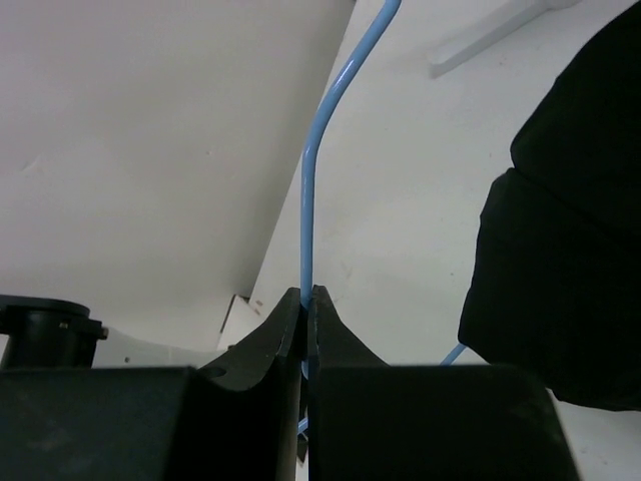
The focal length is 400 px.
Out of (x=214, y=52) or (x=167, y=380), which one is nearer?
(x=167, y=380)

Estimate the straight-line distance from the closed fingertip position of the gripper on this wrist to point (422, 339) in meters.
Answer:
0.362

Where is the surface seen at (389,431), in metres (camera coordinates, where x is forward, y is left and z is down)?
(0.031, -0.005, 0.015)

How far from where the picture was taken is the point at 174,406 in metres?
0.032

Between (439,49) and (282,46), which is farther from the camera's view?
(282,46)

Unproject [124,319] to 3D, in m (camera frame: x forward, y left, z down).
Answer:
(0.781, 0.393, 0.150)

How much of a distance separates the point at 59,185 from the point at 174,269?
25.5 cm

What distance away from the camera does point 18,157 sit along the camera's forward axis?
0.633 meters

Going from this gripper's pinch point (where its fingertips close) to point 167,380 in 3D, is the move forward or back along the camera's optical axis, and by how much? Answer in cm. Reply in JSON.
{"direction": "back", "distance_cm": 11.6}

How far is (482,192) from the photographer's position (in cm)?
46.1

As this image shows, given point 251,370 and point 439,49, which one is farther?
point 439,49

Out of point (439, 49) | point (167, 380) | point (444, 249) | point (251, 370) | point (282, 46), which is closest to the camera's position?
point (167, 380)

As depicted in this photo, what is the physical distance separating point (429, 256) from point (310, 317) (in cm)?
41.3

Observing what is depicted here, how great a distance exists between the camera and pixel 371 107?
2.229 feet

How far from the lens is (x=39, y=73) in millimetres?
625

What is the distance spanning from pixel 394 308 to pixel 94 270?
561 mm

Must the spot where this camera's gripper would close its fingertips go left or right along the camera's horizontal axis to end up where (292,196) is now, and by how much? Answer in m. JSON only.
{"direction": "left", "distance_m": 0.055}

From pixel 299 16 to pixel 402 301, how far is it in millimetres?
671

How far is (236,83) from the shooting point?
804mm

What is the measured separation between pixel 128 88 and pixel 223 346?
55.1cm

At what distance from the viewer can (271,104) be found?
2.802 ft

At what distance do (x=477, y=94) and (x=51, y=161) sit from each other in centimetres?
67.5

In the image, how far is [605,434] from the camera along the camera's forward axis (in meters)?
0.313

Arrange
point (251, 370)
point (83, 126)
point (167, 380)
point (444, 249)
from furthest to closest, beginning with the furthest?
1. point (83, 126)
2. point (444, 249)
3. point (251, 370)
4. point (167, 380)

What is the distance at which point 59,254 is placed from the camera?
0.695 m

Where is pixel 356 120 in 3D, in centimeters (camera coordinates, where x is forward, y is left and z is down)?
(70.6, -6.0, -21.9)

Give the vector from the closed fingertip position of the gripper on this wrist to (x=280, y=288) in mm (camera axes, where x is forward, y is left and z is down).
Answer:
(610, 74, 66)
